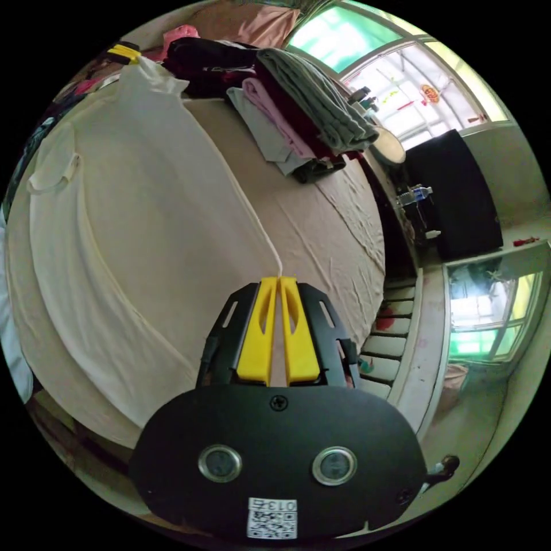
Input: For my depth test, please say which of the spot at column 392, row 243 and the spot at column 198, row 349 is the farther object.
Output: spot at column 392, row 243
Input: Quick one: the spot at column 171, row 358 or the spot at column 345, row 143, which is farther out from the camera?
Output: spot at column 345, row 143
Input: Depth estimate for the spot at column 187, row 216, please. [mm] Just the number.
Output: 273
Input: what depth is the spot at column 159, row 394 at
[mm] Just the number.
Output: 203
Input: What is the distance between the camera and the spot at column 174, row 235, in mm? Just the number.
Output: 257
